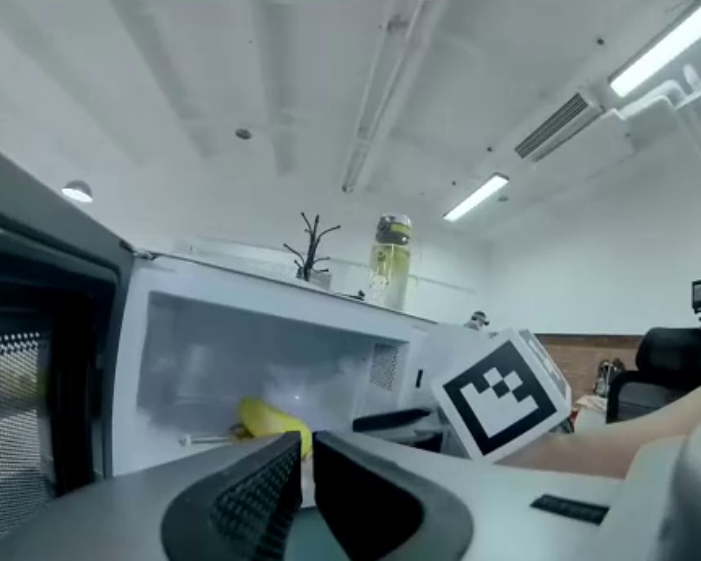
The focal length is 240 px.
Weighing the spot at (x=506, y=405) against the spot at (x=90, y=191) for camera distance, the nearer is the spot at (x=506, y=405).
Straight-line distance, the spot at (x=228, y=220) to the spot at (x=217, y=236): 0.36 m.
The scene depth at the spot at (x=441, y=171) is 3.53 m.
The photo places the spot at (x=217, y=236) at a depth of 3.94 m.
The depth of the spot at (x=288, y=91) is 2.60 m.
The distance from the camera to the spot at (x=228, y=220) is 4.01 m.
